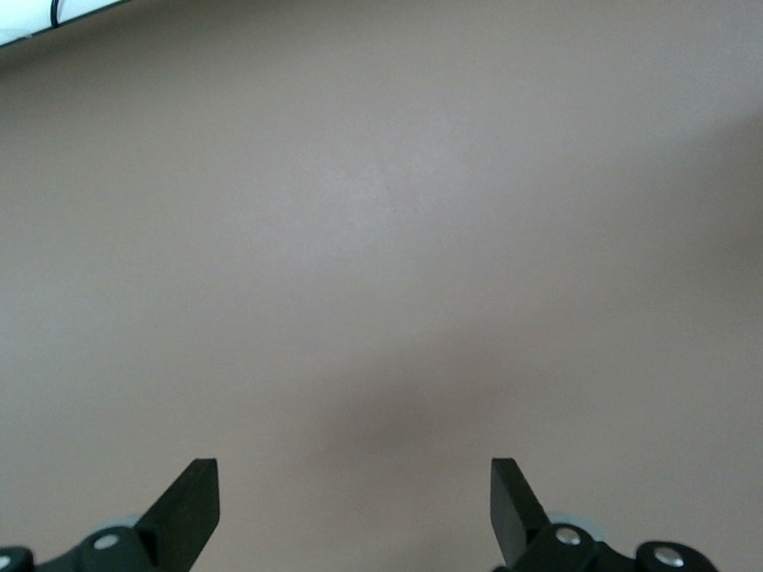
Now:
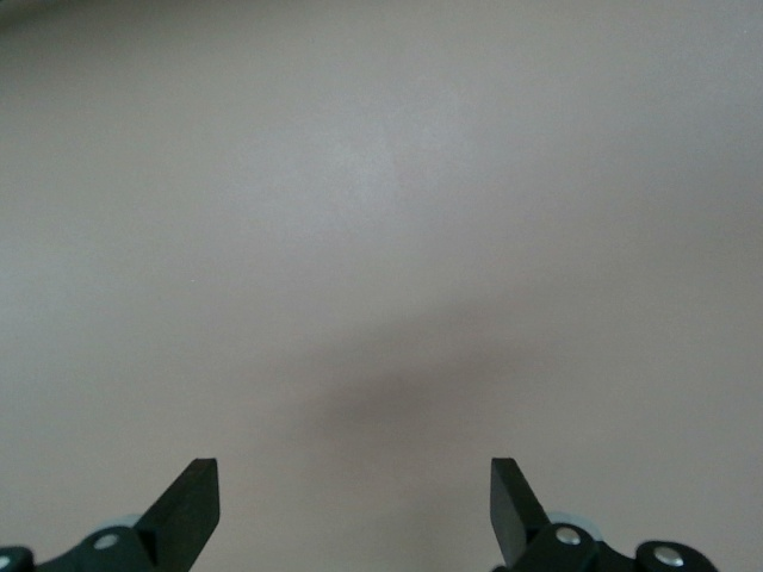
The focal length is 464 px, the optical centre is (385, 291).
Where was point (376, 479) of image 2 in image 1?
[377, 506]
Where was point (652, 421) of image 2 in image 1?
[658, 439]
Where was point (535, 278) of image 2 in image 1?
[531, 297]
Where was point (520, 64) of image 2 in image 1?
[505, 90]
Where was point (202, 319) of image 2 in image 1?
[201, 347]
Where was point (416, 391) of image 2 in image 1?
[415, 414]
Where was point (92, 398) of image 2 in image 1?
[93, 428]
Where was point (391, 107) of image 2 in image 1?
[382, 135]
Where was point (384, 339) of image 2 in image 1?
[382, 361]
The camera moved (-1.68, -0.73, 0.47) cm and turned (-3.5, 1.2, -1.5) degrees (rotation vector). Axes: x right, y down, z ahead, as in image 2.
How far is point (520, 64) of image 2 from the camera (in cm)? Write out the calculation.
Match in image 1: (505, 90)
Lens distortion: small
With the camera's turn undone = (505, 90) rotated by (3.5, -1.2, 1.5) degrees = (504, 60)
Shift in x = 504 - 520 = -16 px
Pixels from centre = 504 - 385 = 119 px
Depth = (focal length * move right - pixels from centre * move ahead) / shift = (464 * (-1.68) - 119 * 0.47) / (-16) = (-779.52 - 55.93) / (-16) = -835.45 / (-16) = 52.2 cm
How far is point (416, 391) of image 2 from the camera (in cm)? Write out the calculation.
Match in image 1: (415, 414)
Lens distortion: small
With the camera's turn undone = (415, 414) rotated by (3.5, -1.2, 1.5) degrees = (402, 385)
Shift in x = 402 - 416 = -14 px
Pixels from centre = 402 - 385 = 17 px
Depth = (focal length * move right - pixels from centre * move ahead) / shift = (464 * (-1.68) - 17 * 0.47) / (-14) = (-779.52 - 7.99) / (-14) = -787.51 / (-14) = 56.3 cm
